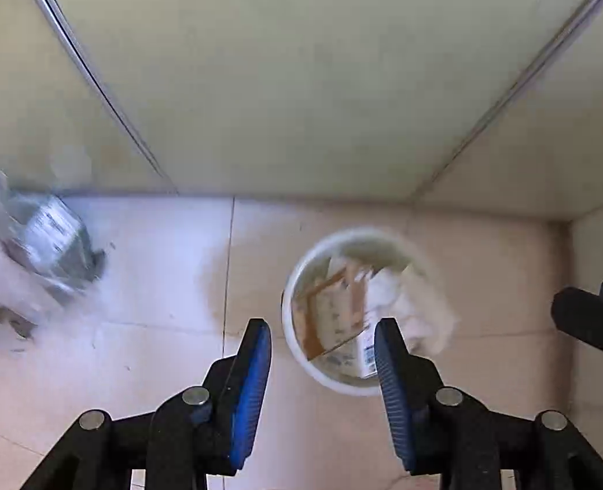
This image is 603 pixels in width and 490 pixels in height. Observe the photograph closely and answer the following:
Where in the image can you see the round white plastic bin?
(352, 386)

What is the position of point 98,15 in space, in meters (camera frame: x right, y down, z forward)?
(-0.149, -0.163, 0.185)

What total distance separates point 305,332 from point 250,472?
28.1 cm

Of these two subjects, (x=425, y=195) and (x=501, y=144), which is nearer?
(x=501, y=144)

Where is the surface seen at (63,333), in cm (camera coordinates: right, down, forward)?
(-39.8, 14.7, 48.5)

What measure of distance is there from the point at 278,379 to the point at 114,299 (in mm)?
283

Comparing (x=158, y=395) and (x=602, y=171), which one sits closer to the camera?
(x=602, y=171)

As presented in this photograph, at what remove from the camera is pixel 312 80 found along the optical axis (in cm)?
27.5

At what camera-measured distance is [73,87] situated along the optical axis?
265 mm

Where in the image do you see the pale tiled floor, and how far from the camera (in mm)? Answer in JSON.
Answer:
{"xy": [161, 284], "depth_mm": 510}

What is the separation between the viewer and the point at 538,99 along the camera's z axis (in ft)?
0.825

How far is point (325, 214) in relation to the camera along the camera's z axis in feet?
1.736

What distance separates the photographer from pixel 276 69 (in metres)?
0.262

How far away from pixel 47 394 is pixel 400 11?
0.710m

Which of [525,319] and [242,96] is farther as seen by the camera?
[525,319]

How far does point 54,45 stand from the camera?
204 millimetres

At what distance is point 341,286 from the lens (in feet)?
1.217

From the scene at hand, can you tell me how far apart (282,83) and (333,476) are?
0.528 metres

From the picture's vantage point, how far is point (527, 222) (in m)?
0.530
